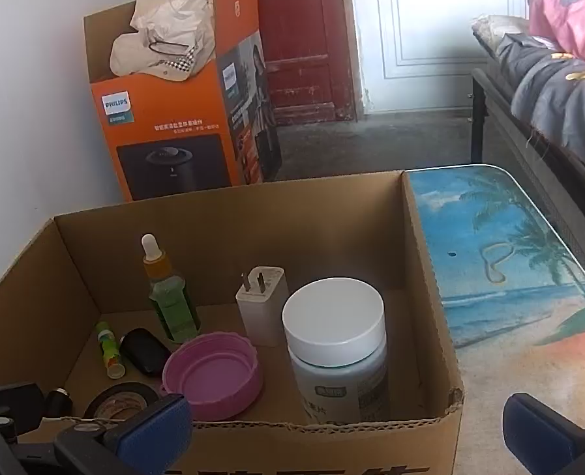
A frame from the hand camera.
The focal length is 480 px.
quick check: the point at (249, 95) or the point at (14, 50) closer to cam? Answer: Weighing the point at (249, 95) against the point at (14, 50) for camera distance, the nearer is the point at (14, 50).
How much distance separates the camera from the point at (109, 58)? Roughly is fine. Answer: The estimated depth of the point at (109, 58) from the camera is 1.3 meters.
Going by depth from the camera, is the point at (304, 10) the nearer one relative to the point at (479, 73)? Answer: no
